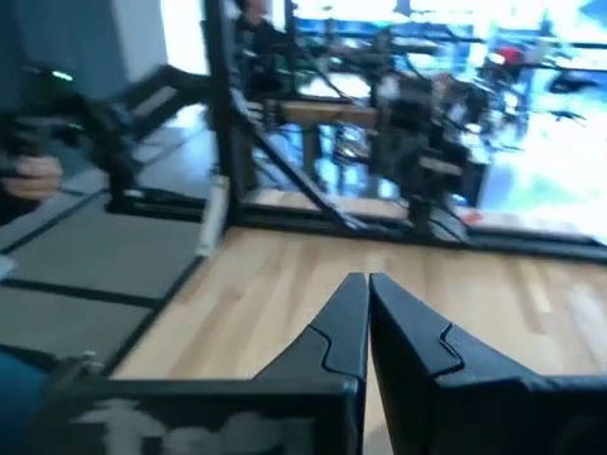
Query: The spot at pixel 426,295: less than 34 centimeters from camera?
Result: No.
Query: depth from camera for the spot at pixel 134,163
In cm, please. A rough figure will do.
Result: 85 centimeters.
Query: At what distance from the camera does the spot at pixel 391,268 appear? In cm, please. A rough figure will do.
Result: 70 centimeters.
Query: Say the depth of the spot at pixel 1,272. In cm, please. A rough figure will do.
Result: 84 centimeters.
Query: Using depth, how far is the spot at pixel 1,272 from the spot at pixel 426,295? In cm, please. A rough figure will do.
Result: 80 centimeters.
